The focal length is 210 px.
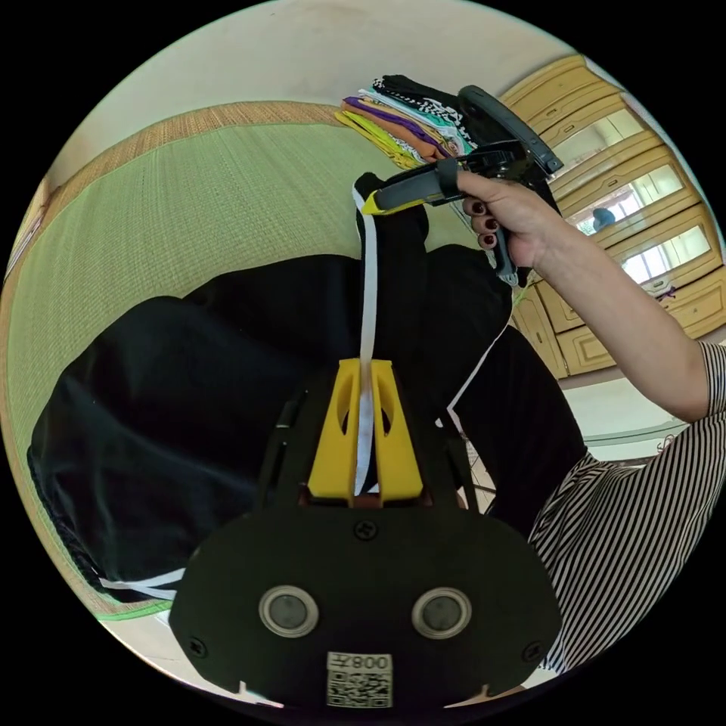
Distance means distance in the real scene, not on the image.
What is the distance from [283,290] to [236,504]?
0.230 m

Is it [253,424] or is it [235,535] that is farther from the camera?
[253,424]

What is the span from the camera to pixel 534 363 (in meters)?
0.370

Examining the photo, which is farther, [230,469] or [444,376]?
[444,376]

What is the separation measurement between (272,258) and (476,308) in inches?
14.82

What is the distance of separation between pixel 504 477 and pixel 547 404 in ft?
0.558

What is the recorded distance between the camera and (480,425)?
0.404 metres

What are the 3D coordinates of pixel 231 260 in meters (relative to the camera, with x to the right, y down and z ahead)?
(-0.176, -0.143, 0.224)

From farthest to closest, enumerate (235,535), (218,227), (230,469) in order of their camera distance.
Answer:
(218,227)
(230,469)
(235,535)

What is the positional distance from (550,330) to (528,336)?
0.219m

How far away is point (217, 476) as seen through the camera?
160mm

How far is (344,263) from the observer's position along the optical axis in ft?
0.785

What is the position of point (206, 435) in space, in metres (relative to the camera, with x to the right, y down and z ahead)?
(-0.153, 0.063, 0.165)

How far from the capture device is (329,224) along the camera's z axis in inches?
11.79

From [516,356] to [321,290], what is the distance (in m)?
0.408

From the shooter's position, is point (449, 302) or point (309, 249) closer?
point (309, 249)

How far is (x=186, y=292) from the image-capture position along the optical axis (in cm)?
19.2

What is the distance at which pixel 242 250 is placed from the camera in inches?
9.14

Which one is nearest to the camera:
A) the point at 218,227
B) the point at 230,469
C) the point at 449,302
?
the point at 230,469

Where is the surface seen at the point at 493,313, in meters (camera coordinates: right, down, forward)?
(0.282, -0.124, 0.409)

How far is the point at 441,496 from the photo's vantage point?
59 millimetres

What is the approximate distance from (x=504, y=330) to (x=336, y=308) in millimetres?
396

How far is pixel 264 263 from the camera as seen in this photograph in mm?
243
